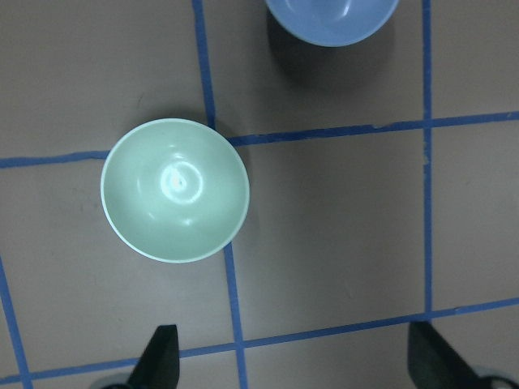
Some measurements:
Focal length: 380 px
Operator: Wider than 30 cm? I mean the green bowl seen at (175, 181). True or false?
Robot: False.
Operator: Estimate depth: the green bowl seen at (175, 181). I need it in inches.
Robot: 15.8 in.
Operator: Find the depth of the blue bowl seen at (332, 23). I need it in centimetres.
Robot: 38.5 cm.
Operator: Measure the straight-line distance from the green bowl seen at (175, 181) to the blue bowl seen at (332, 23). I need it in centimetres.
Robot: 23.1 cm.
